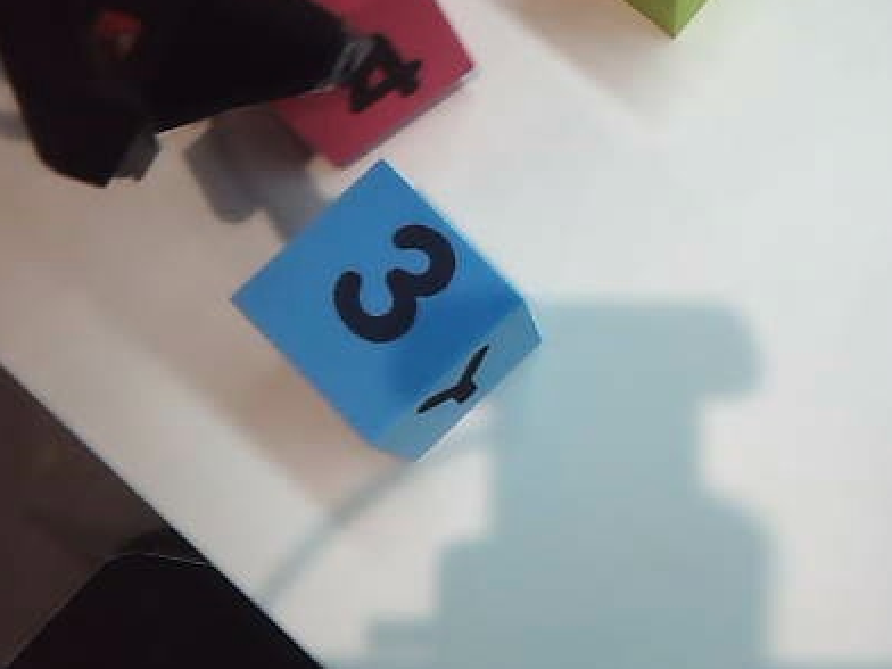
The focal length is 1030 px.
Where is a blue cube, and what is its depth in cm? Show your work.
Pixel: (381, 303)
Edges: (317, 385), (468, 241)
Span in pixels = sqrt((468 - 317)^2 + (385 - 241)^2) = 209 px
Actual span: about 4.9 cm
Distance = focal length * actual span / span in pixels = 1030 * 4.9 / 209 = 24.1 cm
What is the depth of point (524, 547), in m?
0.28
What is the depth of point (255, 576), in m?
0.29
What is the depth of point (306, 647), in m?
0.28
